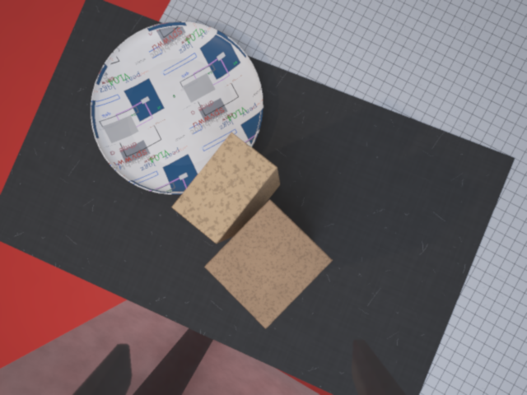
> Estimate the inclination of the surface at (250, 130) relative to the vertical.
64°.
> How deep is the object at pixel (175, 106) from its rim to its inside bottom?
23 mm.
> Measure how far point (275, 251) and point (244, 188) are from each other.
66 mm.
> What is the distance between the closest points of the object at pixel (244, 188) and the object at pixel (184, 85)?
6 mm.
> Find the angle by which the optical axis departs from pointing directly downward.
5°.
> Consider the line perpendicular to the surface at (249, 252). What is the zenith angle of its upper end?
0°.
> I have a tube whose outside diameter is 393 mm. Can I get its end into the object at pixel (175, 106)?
Nope.
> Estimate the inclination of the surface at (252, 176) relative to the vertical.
90°.
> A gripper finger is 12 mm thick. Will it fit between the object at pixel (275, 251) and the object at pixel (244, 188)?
Nope.
